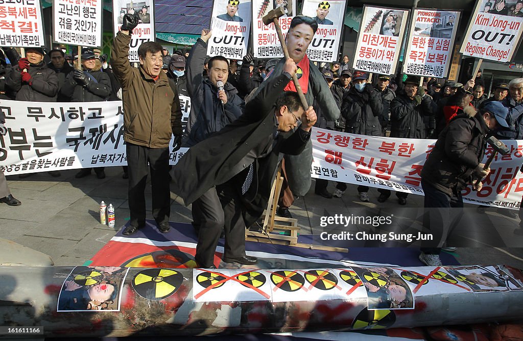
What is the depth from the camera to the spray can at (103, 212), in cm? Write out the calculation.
Opposite edges: (103, 200), (103, 224)
True span across the view ≈ 27.0 cm
Span in the image = 224 − 200 = 24 px
Focal length ≈ 360 px
Depth = focal length × true span / span in the image = 360 × 27.0 / 24 = 405.0 cm
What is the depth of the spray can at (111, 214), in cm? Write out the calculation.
Opposite edges: (110, 203), (111, 227)
True span across the view ≈ 27.1 cm
Span in the image = √((111 − 110)² + (227 − 203)²) = 24 px
Depth = focal length × true span / span in the image = 360 × 27.1 / 24 = 406.5 cm
